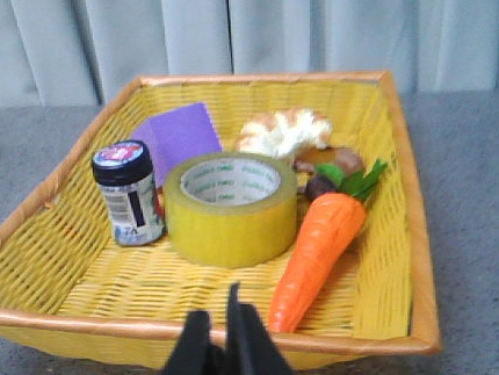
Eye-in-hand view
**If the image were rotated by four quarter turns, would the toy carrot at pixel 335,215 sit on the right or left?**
right

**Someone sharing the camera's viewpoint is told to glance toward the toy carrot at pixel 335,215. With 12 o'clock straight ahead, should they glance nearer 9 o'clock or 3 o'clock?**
3 o'clock

